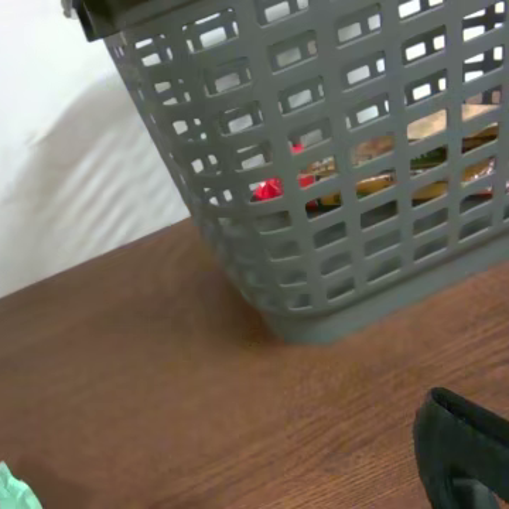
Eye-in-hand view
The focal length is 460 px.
Operator: Quick one: fingertip distance to the green food pouch at pixel (0,488)? A rough figure will do.
Robot: About 0.28 metres straight-line.
